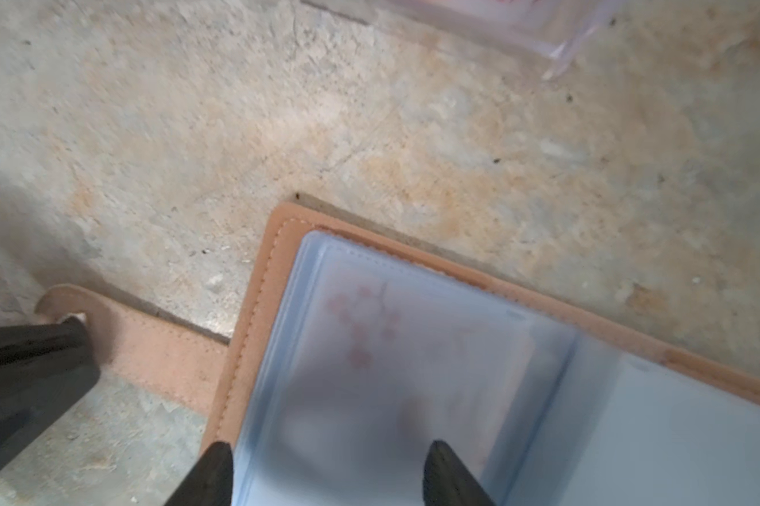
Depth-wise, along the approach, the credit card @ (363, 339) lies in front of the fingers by 2.0 centimeters.
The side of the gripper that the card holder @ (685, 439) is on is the right.
